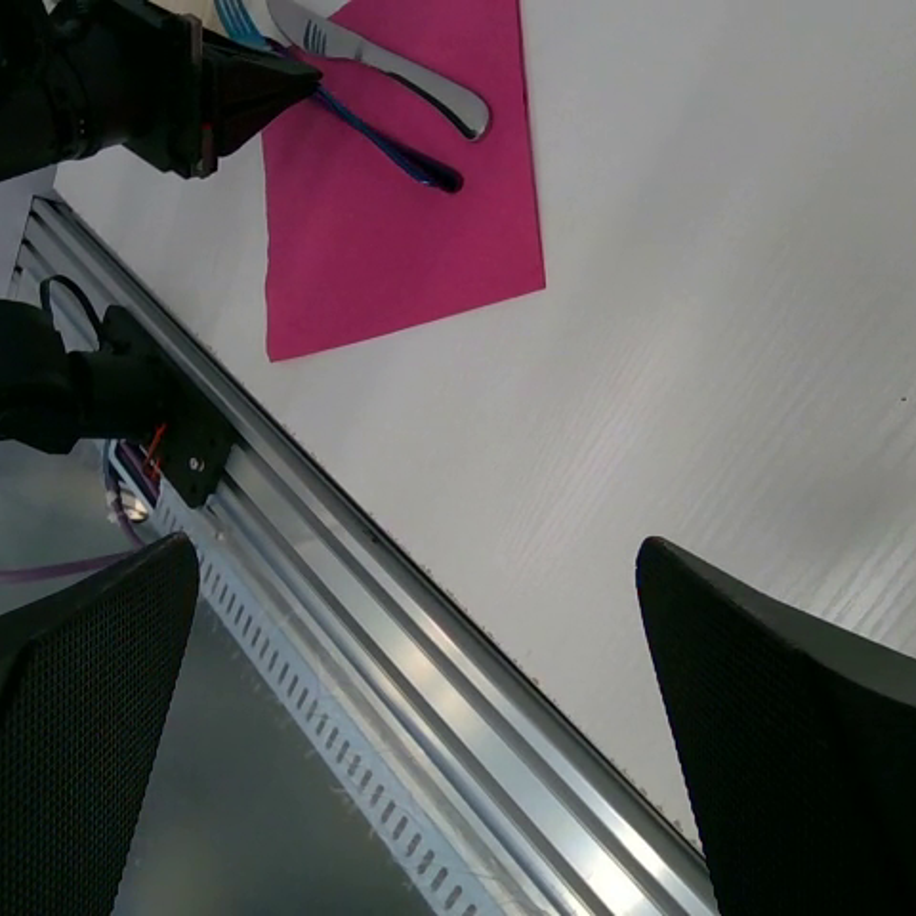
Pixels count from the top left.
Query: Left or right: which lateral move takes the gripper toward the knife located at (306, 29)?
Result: left
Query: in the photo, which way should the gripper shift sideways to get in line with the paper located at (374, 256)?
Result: left
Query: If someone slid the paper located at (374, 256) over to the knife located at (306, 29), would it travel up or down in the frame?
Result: up
